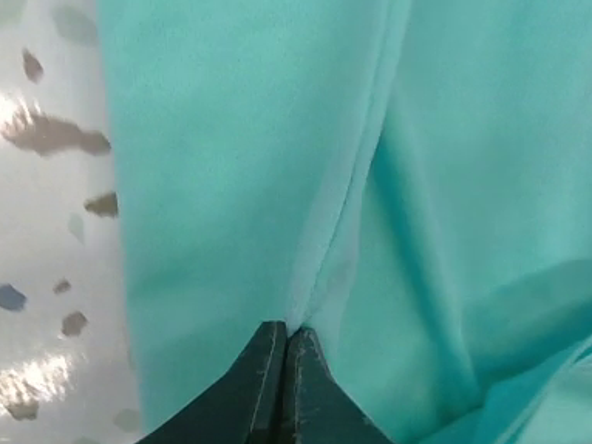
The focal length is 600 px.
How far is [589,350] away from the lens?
22.1 centimetres

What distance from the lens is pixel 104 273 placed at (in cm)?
19.2

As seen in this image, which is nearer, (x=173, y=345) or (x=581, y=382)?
(x=173, y=345)

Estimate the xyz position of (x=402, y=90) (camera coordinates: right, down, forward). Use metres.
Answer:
(0.036, -0.044, 0.202)

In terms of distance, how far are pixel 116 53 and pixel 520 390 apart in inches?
7.10

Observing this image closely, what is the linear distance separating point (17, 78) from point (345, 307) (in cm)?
12.6

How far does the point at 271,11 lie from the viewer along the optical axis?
190 millimetres

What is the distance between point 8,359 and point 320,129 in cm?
12.2

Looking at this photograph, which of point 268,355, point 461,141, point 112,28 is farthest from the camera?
point 461,141

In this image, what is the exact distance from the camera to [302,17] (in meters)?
0.191

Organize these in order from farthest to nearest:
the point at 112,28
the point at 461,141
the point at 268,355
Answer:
1. the point at 461,141
2. the point at 112,28
3. the point at 268,355

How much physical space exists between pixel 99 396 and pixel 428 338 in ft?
0.377

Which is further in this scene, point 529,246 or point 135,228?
point 529,246

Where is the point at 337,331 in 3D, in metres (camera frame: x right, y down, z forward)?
(0.014, 0.038, 0.207)

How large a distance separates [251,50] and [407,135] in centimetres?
5.8

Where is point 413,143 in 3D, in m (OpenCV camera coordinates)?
(0.040, -0.027, 0.204)

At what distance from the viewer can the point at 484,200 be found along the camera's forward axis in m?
0.214

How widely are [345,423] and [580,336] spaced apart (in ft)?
0.572

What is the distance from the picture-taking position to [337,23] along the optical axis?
19.3cm

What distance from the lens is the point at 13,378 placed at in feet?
0.622

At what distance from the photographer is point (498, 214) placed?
21.6cm

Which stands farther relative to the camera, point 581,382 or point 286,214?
point 581,382

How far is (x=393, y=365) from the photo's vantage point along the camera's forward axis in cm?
21.4
